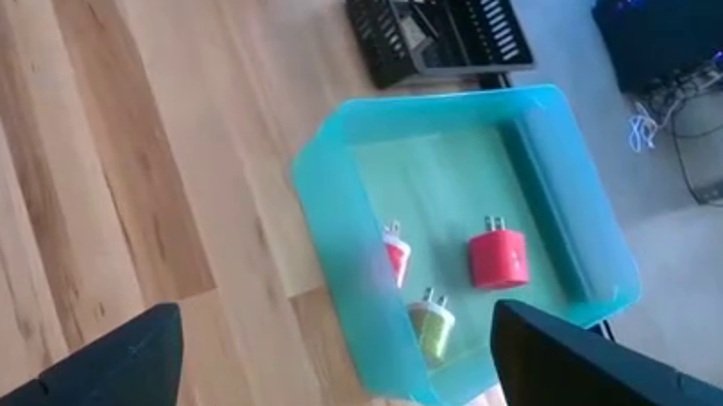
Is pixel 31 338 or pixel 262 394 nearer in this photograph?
pixel 31 338

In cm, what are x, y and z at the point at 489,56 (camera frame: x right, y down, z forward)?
(10.9, -12.8, 52.8)

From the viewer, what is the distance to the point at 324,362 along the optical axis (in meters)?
0.36

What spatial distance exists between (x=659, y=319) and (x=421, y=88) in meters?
2.06

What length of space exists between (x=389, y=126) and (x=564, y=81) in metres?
2.08

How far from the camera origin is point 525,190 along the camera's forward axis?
0.53 metres

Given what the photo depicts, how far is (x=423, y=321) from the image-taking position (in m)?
0.38

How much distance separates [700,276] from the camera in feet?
8.20

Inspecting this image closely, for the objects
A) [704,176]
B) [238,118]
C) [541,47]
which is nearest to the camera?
[238,118]

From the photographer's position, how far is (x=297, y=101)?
410 millimetres

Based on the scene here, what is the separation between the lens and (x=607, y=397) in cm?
7.7

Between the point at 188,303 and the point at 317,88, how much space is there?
7.47 inches

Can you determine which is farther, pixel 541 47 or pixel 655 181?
pixel 655 181

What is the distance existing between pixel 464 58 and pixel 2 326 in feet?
1.40

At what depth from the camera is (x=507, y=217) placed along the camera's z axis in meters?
0.51

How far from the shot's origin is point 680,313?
2.31 m

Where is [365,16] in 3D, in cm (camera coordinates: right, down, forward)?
(0.2, -14.2, 45.3)

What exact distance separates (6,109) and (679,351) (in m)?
2.43

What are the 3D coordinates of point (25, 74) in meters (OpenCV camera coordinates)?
(-0.180, -0.070, 0.294)

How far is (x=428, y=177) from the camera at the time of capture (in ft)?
1.53

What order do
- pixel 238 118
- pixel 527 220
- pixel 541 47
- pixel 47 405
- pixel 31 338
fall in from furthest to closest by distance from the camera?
pixel 541 47, pixel 527 220, pixel 238 118, pixel 31 338, pixel 47 405

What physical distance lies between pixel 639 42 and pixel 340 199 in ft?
8.36

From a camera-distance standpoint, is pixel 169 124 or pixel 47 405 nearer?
pixel 47 405
